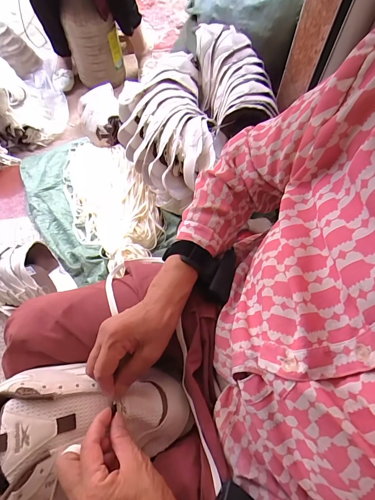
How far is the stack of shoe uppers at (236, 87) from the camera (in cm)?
82.1
